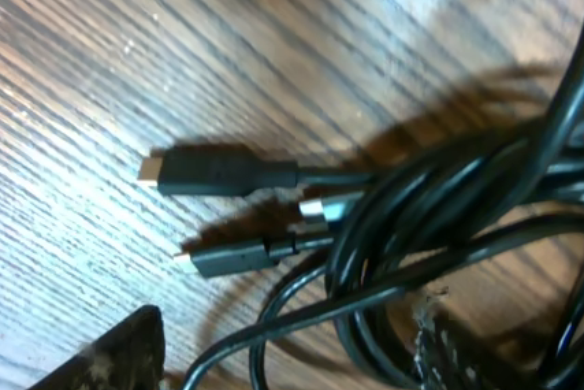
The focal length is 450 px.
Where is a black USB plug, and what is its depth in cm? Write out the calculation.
Location: (218, 171)
Opposite edges: (140, 171), (298, 171)
Span in pixels = 298 - 140 = 158 px
Actual span ~ 4.2 cm
Depth = focal length * actual span / span in pixels = 450 * 4.2 / 158 = 12.0 cm
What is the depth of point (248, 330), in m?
0.12
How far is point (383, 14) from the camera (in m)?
0.10
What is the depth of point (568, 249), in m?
0.13
